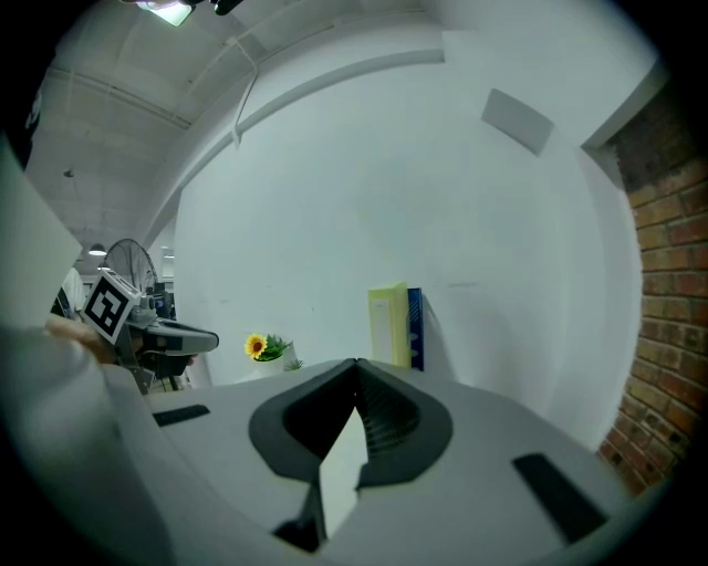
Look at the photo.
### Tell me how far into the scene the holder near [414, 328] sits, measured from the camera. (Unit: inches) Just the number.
17.4

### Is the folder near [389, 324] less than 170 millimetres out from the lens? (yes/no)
No

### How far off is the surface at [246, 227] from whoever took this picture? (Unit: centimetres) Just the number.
68.0

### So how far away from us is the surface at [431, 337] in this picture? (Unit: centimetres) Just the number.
43.9

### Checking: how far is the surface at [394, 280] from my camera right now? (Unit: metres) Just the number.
0.475

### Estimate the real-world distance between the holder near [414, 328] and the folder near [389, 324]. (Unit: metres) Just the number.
0.257

